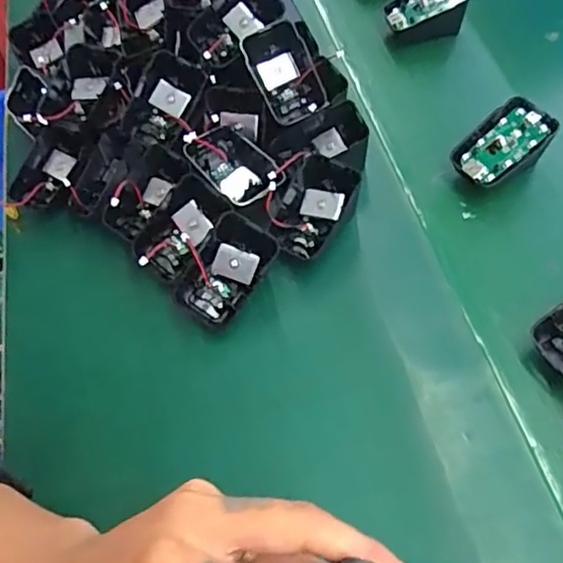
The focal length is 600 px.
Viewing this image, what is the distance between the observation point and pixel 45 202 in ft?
1.480

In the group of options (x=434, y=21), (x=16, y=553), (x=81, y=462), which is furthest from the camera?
(x=434, y=21)

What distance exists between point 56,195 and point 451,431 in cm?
32.3

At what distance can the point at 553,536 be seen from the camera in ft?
0.998

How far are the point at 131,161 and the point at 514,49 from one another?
1.915 feet

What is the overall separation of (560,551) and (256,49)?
0.366 meters

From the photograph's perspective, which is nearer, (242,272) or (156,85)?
(242,272)

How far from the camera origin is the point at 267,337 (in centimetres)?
38.5

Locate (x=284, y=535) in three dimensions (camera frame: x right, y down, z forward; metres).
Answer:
(0.001, 0.092, 0.216)

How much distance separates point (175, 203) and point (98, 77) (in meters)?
0.129

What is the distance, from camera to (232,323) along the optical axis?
38.2cm

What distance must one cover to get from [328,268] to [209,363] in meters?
0.100

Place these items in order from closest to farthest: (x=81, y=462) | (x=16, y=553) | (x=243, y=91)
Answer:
(x=16, y=553) → (x=81, y=462) → (x=243, y=91)

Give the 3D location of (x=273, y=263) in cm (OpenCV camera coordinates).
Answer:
(-0.5, -1.1, 38.5)

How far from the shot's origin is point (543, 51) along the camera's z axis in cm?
75.8

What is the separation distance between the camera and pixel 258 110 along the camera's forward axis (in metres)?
0.420

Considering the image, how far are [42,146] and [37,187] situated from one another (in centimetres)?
3.9

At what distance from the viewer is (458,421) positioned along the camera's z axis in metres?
0.338

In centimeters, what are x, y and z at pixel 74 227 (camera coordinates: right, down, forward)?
(-15.3, -4.0, 44.1)

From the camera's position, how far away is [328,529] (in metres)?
0.216

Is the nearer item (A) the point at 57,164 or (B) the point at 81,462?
(B) the point at 81,462

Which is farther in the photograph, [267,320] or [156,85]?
[156,85]

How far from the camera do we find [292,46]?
0.427 meters
